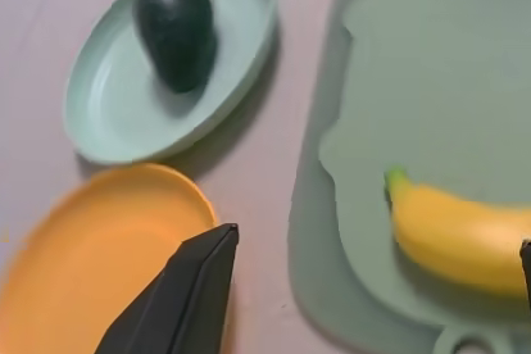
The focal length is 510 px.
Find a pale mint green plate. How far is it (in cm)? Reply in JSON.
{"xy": [125, 118], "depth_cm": 38.6}
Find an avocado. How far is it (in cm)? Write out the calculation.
Pixel: (173, 7)
Edge pixels: (142, 41), (213, 17)
Size in pixels = √((213 − 142)² + (41 − 17)²) = 75 px
Physical size ≈ 5.4 cm
Depth = focal length × physical size ÷ size in pixels = 510 × 5.4 ÷ 75 = 36.7 cm
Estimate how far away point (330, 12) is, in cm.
34.4
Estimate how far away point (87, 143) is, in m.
0.376
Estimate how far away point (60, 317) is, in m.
0.341
